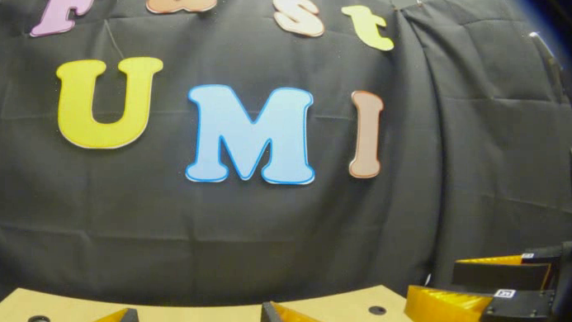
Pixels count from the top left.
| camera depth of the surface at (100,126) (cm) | 54.8 |
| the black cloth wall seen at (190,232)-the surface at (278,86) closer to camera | black cloth wall seen at (190,232) |
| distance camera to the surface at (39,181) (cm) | 46.1 |
